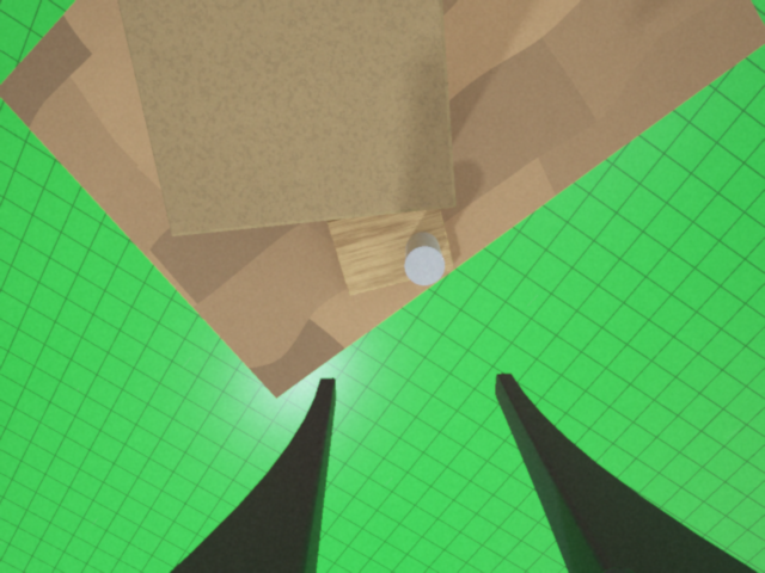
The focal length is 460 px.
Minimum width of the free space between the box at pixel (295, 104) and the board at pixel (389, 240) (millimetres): 6 mm
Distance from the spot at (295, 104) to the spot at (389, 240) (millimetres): 144 mm
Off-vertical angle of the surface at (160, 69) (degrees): 90 deg
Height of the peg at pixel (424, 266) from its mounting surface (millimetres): 42 mm
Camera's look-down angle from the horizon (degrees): 74 deg
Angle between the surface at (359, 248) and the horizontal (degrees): 0 deg
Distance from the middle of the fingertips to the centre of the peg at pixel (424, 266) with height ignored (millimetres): 11 mm
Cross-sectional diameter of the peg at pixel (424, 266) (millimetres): 18 mm
